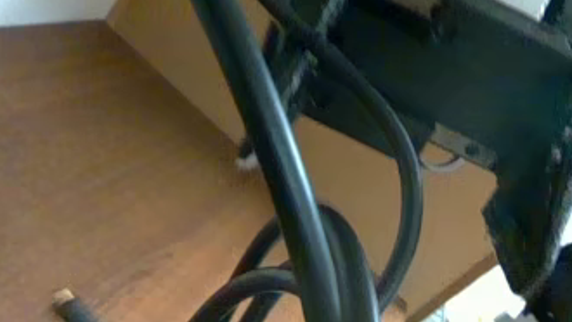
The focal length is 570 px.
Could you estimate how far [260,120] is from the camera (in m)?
0.07

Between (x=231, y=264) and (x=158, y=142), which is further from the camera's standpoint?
(x=158, y=142)

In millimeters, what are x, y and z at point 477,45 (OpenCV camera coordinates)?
(66, -40, 187)

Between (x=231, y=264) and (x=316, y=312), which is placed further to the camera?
(x=231, y=264)

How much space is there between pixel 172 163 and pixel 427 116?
742 millimetres

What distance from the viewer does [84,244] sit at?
2.240ft

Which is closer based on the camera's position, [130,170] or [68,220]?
[68,220]

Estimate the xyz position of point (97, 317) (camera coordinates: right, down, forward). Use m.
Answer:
(-0.194, 0.165, 0.616)

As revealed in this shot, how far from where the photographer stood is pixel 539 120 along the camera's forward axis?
0.627ft

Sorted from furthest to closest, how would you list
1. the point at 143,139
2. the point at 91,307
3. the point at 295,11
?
the point at 143,139, the point at 91,307, the point at 295,11

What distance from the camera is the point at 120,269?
690 mm

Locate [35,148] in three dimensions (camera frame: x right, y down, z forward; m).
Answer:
(-0.309, -0.016, 0.746)

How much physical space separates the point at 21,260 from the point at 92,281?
7.5 cm

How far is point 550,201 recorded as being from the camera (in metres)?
0.16

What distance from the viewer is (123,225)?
0.74 m

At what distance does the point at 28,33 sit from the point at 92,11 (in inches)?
6.50

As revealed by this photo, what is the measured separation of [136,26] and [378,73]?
0.98m

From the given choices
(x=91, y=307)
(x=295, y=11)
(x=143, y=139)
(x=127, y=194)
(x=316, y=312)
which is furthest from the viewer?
(x=143, y=139)

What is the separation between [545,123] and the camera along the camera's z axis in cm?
18.9

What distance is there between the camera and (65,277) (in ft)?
2.07

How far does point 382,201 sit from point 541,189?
0.88 metres

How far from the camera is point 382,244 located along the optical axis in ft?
3.48

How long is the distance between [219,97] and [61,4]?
302 mm
